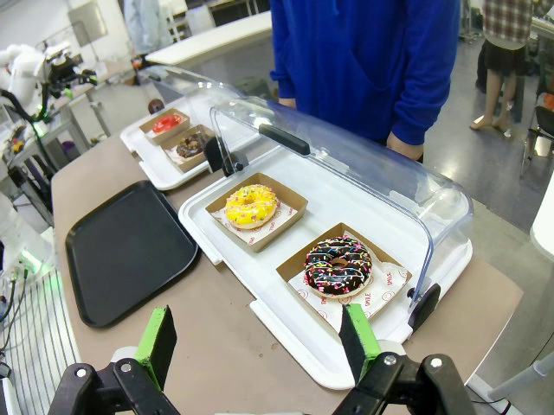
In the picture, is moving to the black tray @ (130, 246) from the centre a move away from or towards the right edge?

away from

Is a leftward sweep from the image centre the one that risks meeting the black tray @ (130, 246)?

yes

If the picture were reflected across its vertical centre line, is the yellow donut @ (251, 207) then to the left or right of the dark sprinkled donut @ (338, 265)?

right

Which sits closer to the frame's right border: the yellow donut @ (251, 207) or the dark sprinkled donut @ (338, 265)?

the dark sprinkled donut

